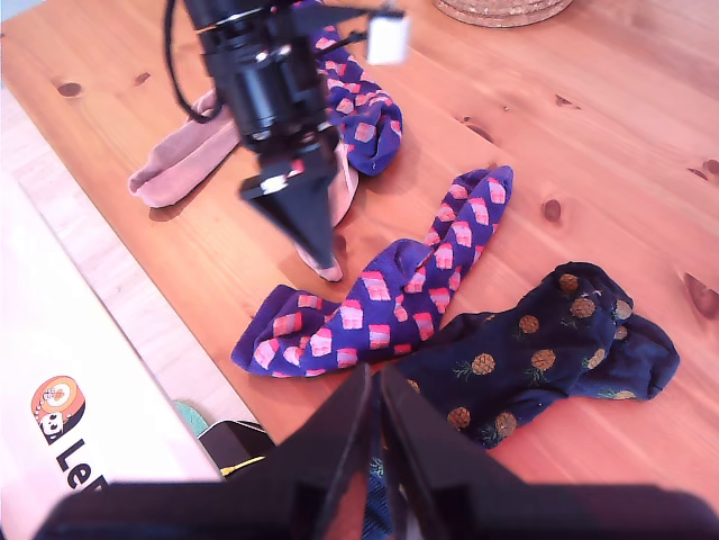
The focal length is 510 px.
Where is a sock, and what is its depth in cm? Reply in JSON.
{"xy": [300, 334], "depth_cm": 37.2}
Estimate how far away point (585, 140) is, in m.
0.478
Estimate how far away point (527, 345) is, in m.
0.343
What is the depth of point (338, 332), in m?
0.355
